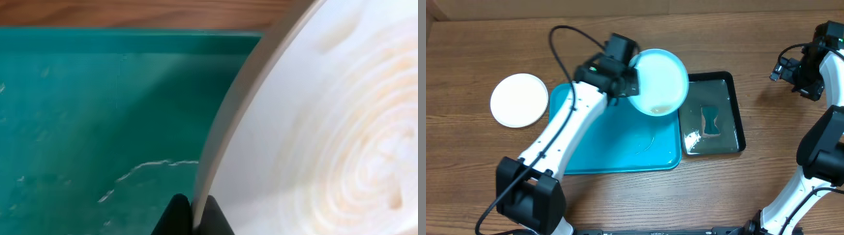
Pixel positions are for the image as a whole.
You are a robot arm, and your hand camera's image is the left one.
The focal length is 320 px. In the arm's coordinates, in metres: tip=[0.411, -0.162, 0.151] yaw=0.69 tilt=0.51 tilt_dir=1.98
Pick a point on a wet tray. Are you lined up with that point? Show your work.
Wet tray: pixel (28, 119)
Spot straight below the gripper: (161, 147)
Offset right in the image ≈ -0.099 m
Offset up in the image ≈ 0.021 m
Image right, in the arm's axes = (cos(yaw), sin(yaw)) = (cos(0.69), sin(0.69)) = (0.771, 0.637)
Image up, in the arm's axes = (-sin(yaw), cos(yaw)) = (-0.637, 0.771)
Move = offset right · image right + offset up · image up = -0.099 · (0.771, 0.637) + 0.021 · (-0.637, 0.771) = (-0.090, -0.047) m
Goal = tip + move = (0.411, -0.162) + (-0.090, -0.047) = (0.321, -0.209) m
Length of the move = √((-0.090)² + (-0.047)²) = 0.102 m
Lined up (within 0.02 m)? 0.102 ≥ 0.02, so no
